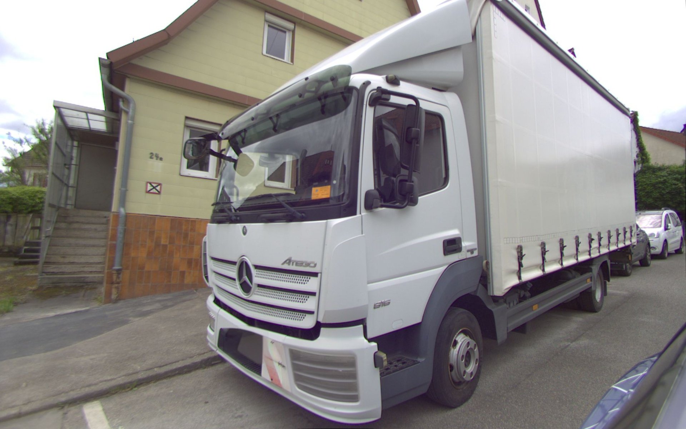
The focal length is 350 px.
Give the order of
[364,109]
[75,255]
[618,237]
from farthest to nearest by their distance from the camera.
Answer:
[75,255] → [618,237] → [364,109]

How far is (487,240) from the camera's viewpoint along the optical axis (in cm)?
320

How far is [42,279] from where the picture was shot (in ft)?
25.6

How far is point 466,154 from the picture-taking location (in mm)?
3038

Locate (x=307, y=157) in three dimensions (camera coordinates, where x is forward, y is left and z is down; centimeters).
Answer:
(448, 39, -65)

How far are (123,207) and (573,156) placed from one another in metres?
7.18

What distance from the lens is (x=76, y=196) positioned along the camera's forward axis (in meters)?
11.4

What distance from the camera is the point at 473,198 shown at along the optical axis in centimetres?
305

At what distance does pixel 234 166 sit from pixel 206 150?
315mm

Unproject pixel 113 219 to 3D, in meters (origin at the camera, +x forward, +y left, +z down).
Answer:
(6.44, 4.09, 0.16)

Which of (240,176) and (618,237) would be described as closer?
(240,176)

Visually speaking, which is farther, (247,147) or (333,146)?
(333,146)

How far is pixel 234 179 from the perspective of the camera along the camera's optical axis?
3746mm

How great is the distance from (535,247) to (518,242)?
43 centimetres

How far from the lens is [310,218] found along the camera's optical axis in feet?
7.52

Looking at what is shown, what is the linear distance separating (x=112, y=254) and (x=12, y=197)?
10.4 metres

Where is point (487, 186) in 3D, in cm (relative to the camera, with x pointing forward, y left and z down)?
(313, -132, -21)

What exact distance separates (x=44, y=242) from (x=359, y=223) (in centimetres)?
920

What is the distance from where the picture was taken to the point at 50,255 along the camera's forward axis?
831 centimetres

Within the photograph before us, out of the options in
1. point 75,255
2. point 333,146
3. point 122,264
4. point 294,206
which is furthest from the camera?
point 75,255

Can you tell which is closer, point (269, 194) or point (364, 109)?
point (364, 109)

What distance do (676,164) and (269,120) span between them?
30063 mm

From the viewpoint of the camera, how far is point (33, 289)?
7.48m
